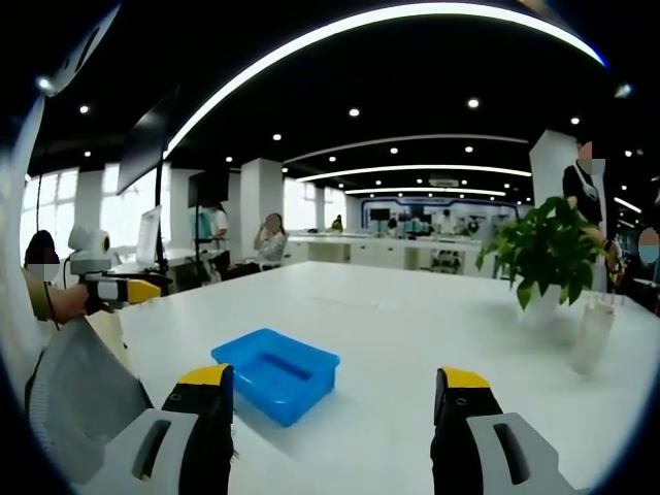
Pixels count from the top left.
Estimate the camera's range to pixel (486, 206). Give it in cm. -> About 427.4 cm
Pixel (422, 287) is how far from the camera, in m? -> About 0.810 m
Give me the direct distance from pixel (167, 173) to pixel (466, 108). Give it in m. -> About 5.169 m
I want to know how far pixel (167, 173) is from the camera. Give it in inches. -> About 119.2 in
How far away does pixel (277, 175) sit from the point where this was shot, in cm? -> About 419.7 cm
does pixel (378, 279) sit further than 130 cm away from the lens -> Nope
